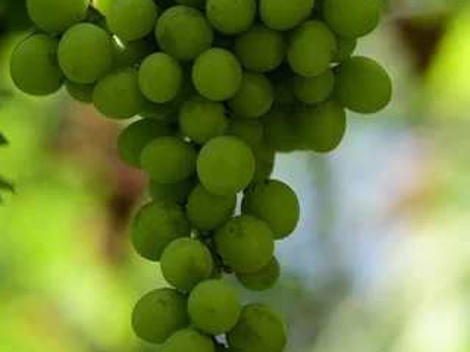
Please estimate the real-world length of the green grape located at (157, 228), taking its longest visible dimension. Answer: 1.7 centimetres
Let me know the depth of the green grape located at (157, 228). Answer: 39.2 centimetres
